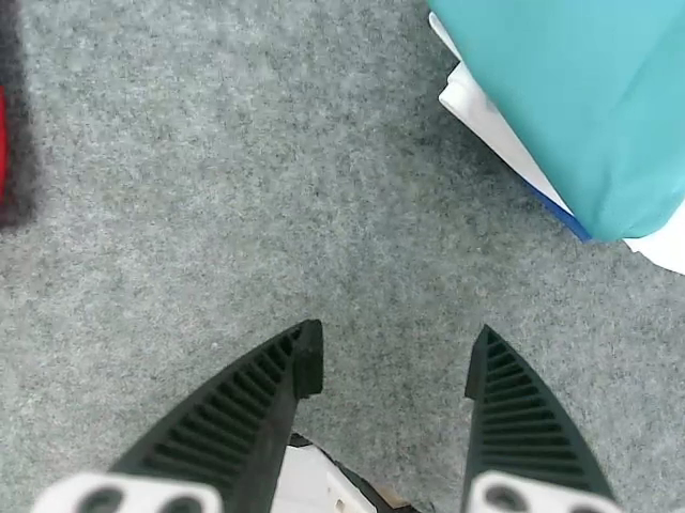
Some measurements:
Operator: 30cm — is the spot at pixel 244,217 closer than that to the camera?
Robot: yep
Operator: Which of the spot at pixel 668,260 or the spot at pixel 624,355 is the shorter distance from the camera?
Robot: It looks like the spot at pixel 668,260 is nearer.
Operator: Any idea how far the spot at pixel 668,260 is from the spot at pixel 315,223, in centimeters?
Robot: It comes to 16.0cm.
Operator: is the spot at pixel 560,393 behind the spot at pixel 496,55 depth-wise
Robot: yep
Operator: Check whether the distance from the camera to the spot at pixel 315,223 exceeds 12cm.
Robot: yep
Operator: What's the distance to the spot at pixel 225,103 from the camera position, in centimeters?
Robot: Maybe 22.3cm.
